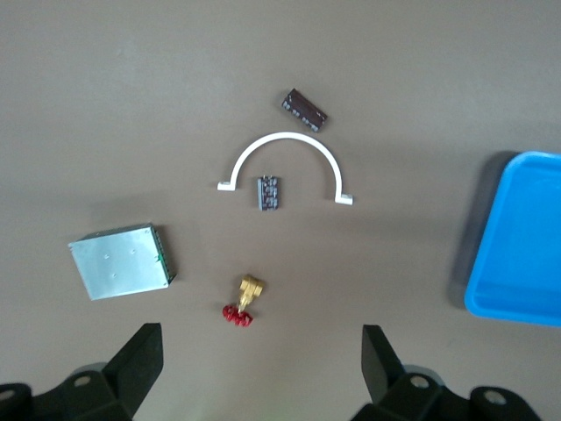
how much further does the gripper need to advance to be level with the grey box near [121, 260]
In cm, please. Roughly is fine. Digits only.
35
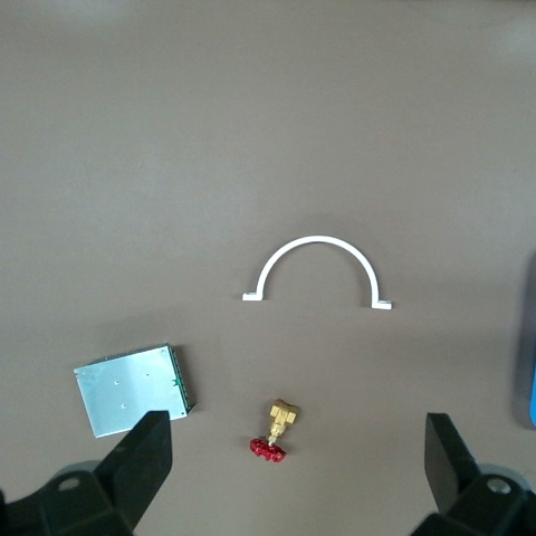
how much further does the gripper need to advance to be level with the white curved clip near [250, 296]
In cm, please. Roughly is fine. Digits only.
41
